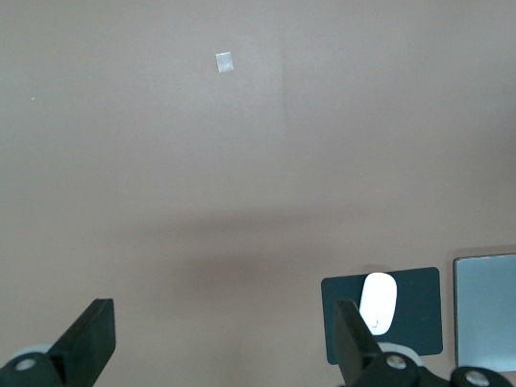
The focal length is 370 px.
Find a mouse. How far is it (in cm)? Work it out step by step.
Position in the image: (378, 300)
Edges: (360, 300), (395, 307)
Apparent size = √((395 - 360)² + (307 - 300)²) = 36 px
Real size ≈ 6.3 cm
Depth = focal length · real size / apparent size = 370 · 6.3 / 36 = 64.8 cm
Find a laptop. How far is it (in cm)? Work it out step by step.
Position in the image: (502, 290)
Edges: (502, 254), (505, 371)
Apparent size = √((505 - 502)² + (371 - 254)²) = 117 px
Real size ≈ 21.6 cm
Depth = focal length · real size / apparent size = 370 · 21.6 / 117 = 68.3 cm
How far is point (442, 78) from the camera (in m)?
0.608
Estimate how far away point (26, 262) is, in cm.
64.6
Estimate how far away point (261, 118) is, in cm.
61.7
